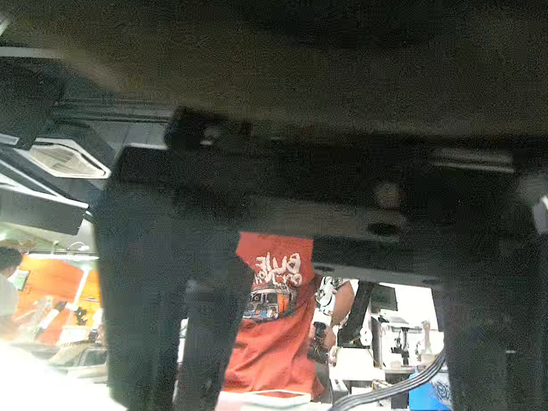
point (202,402) z-depth: 9.1 cm.
spatial distance point (202,402) to point (112,179): 6.1 cm.
estimated 3D distance, point (172,334) to point (473,383): 7.8 cm.
estimated 3D distance, point (156,376) to point (143,152): 4.7 cm.
depth to point (143,152): 7.1 cm.
